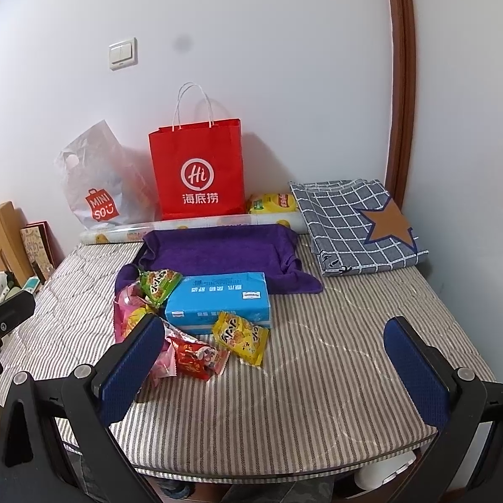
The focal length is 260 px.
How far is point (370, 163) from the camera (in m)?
0.743
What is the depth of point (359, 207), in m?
0.647
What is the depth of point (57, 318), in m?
0.368
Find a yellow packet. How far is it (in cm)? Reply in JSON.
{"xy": [242, 337], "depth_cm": 33.3}
